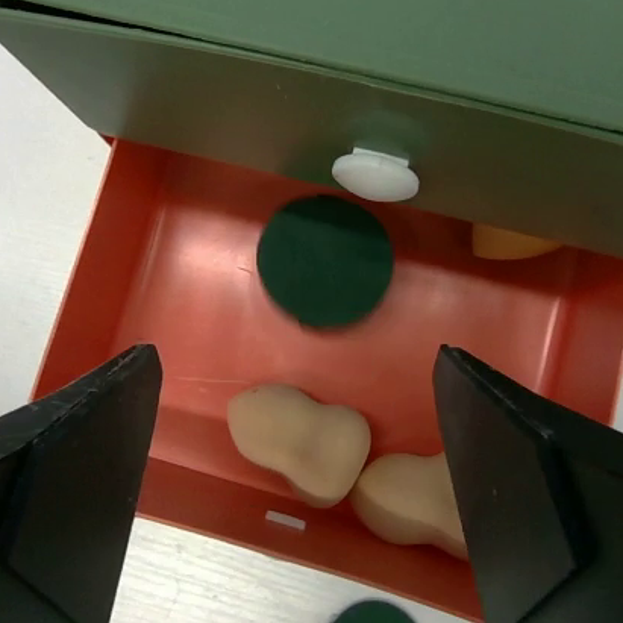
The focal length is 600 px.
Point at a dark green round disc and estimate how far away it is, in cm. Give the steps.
Location: (323, 247)
Edges: (264, 232), (384, 291)
Apparent size = sqrt((384 - 264)**2 + (291 - 232)**2) = 134 px
Real size ~ 5.5 cm
Distance from the camera = focal length * real size / apparent size = 600 * 5.5 / 134 = 24.6 cm
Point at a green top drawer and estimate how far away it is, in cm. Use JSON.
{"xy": [607, 41], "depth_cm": 11.9}
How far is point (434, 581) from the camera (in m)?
0.194
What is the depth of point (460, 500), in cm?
12.7
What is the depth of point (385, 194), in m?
0.151
